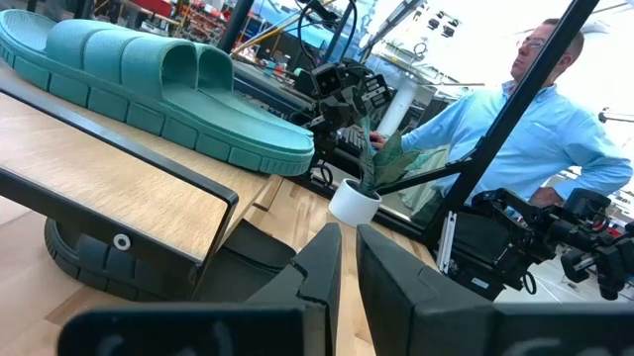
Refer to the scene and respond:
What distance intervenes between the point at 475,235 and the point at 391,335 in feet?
2.74

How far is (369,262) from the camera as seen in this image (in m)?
0.08

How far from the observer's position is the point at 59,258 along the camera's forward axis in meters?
0.28

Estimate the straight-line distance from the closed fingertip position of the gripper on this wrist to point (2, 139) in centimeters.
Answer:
16.9

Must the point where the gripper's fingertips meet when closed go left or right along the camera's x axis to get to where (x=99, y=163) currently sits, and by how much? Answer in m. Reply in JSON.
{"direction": "left", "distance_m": 0.126}

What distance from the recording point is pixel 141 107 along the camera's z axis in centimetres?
23.8

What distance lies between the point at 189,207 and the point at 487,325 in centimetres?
16.3

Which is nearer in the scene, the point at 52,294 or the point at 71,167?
the point at 71,167

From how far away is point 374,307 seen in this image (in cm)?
7.9

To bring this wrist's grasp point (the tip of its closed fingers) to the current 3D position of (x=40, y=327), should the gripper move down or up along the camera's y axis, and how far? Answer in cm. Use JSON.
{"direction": "down", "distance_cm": 8.9}

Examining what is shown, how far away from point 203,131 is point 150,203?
104 millimetres

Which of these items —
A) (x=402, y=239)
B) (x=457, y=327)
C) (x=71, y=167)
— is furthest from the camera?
(x=402, y=239)

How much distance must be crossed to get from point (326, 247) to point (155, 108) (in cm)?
21.3

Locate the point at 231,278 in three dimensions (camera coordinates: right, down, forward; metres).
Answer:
(-0.091, 0.101, 0.329)

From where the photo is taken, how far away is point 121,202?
150 mm

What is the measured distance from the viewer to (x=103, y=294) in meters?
0.28

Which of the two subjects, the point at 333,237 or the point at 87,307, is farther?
the point at 87,307

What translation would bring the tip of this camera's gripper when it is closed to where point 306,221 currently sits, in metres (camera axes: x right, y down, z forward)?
(-0.036, 0.060, 0.517)

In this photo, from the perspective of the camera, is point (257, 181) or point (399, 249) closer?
point (399, 249)

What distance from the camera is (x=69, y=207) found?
0.14 meters

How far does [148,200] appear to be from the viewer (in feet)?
0.53

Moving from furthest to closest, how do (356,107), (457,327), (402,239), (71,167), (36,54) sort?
(402,239), (356,107), (36,54), (71,167), (457,327)

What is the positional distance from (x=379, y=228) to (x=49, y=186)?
0.71 m

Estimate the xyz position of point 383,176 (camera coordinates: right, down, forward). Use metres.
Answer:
(0.134, -0.009, 0.672)

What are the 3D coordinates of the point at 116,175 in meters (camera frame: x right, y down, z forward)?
(-0.106, -0.003, 0.166)

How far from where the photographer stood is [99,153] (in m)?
0.18

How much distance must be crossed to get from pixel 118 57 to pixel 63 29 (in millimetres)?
43
